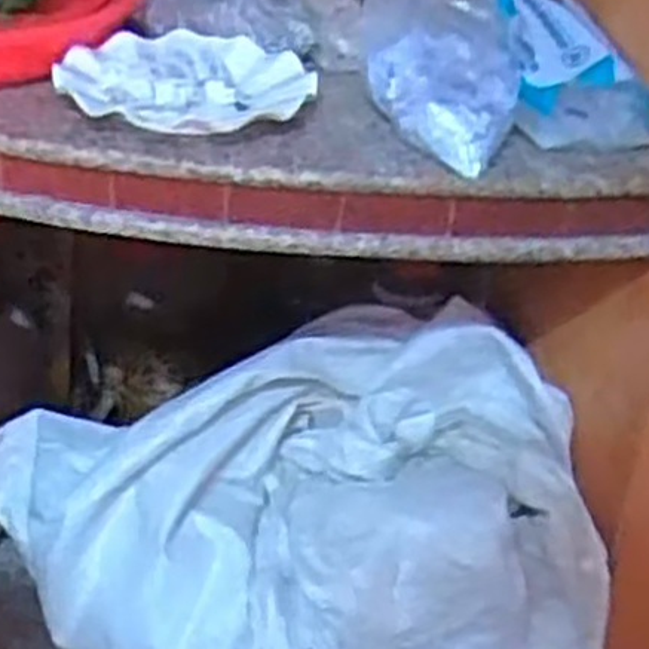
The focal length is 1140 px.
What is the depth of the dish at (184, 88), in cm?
84.0
